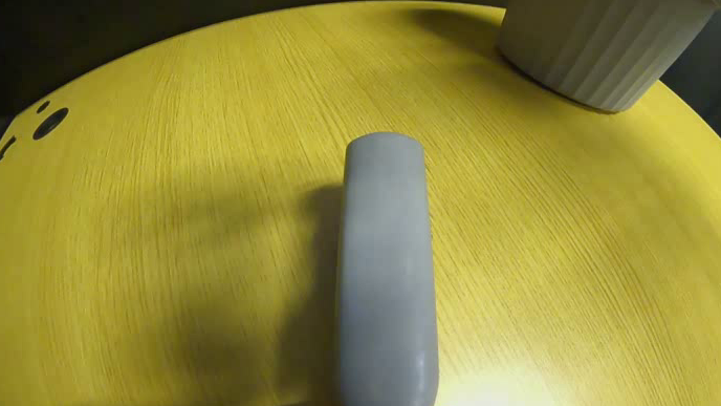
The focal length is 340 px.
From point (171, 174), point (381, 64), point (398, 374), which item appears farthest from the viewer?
point (381, 64)

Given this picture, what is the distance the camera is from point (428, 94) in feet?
0.822

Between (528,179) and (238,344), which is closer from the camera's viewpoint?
(238,344)

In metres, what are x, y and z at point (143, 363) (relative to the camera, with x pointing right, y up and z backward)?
(-0.118, -0.087, -0.130)

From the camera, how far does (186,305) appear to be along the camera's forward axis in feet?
0.491

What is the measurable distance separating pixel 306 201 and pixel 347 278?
0.284 ft

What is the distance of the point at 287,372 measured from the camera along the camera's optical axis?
5.24 inches

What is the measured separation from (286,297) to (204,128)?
0.157 metres

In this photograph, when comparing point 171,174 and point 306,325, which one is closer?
point 306,325

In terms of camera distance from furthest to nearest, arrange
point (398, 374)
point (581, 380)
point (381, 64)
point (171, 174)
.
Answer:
1. point (381, 64)
2. point (171, 174)
3. point (581, 380)
4. point (398, 374)

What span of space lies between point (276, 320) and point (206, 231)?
0.070m

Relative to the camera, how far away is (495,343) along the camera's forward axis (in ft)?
0.467

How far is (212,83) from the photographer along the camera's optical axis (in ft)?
0.849

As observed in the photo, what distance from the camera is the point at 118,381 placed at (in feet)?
0.401

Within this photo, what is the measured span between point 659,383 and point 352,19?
47.3 cm

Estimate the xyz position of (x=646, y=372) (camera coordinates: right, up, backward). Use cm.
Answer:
(18.1, -11.1, -12.7)

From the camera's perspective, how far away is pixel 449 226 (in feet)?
0.593

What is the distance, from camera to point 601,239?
0.181 meters

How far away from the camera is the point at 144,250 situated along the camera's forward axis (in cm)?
16.7

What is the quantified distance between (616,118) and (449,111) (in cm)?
20.8

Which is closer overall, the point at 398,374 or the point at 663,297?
the point at 398,374

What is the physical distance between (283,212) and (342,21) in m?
0.284

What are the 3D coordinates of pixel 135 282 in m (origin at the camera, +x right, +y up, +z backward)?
(-0.130, -0.044, -0.156)
